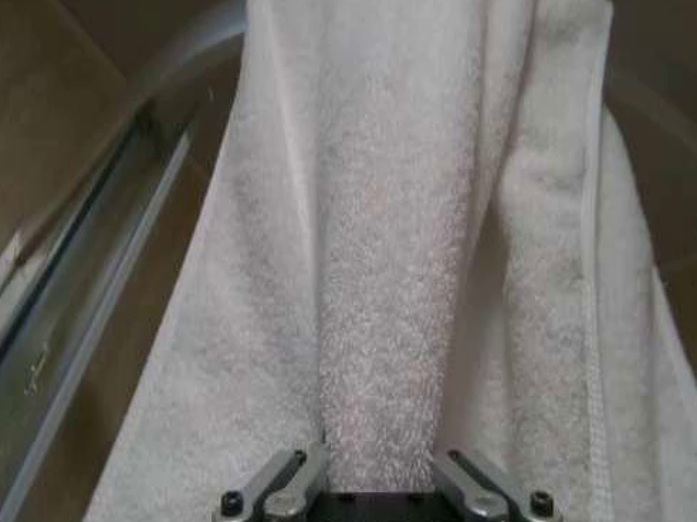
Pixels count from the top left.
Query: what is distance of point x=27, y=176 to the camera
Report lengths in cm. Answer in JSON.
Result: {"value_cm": 77.2}
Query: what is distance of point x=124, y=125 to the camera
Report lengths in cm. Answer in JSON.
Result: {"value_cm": 50.9}
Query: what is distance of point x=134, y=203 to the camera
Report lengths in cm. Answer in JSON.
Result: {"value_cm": 43.9}
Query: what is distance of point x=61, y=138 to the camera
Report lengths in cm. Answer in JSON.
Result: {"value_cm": 83.5}
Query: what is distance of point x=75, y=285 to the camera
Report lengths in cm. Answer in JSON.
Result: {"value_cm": 38.3}
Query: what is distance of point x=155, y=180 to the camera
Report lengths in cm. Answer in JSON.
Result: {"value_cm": 44.8}
